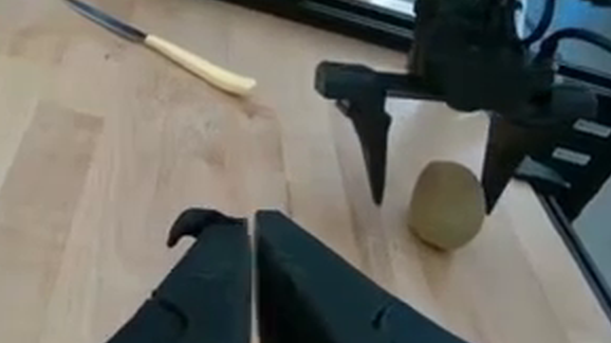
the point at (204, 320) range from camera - 2.8 inches.
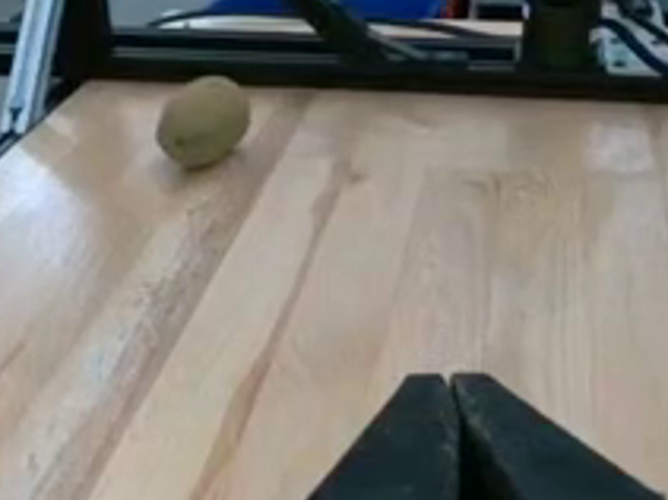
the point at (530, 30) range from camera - 28.9 inches.
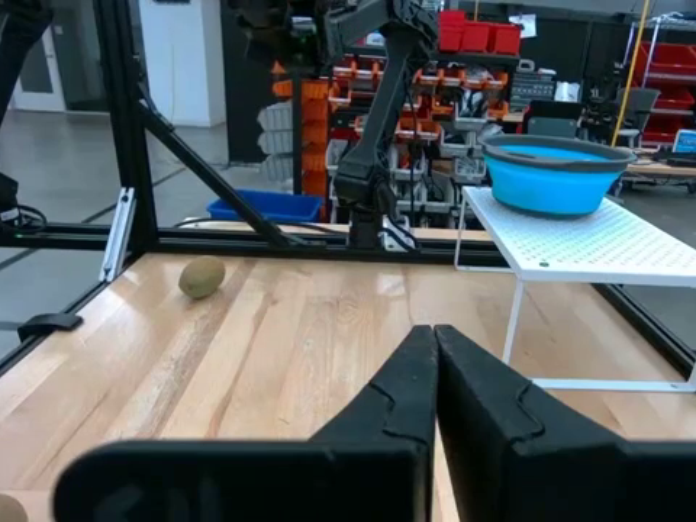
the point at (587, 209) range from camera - 22.0 inches.
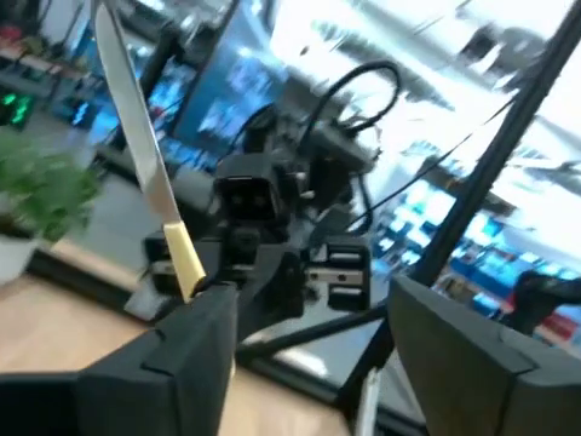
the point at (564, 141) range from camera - 174.6 inches.
